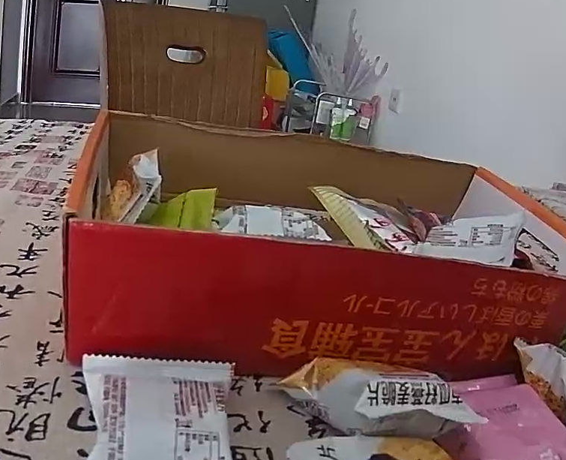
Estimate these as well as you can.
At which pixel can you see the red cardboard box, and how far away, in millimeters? <341, 311>, 240 mm
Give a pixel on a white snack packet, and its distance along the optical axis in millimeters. <161, 449>, 176 mm
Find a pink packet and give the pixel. <528, 446>
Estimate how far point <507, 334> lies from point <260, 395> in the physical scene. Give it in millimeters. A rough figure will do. 133
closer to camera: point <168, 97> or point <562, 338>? point <562, 338>
